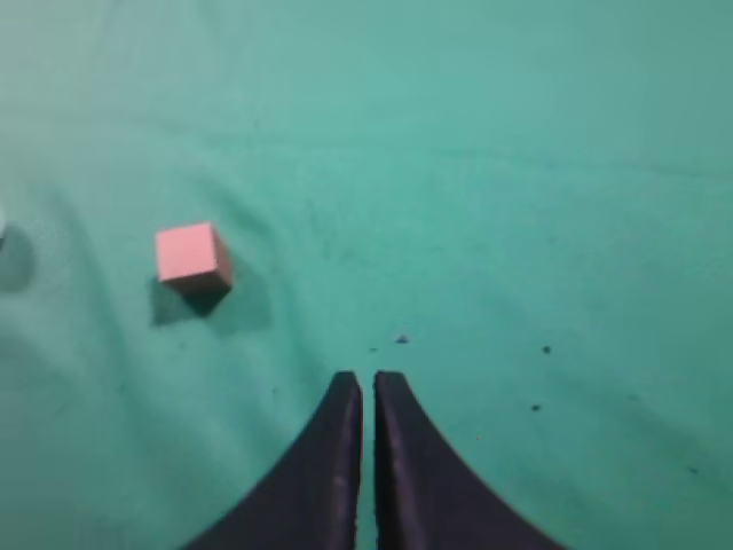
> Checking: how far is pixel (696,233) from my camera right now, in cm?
31.7 cm.
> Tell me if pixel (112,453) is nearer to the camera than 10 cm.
No.
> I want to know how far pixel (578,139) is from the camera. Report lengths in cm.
34.6 cm.
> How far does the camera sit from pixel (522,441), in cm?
28.2 cm.
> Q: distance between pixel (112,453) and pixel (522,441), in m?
0.210 m.
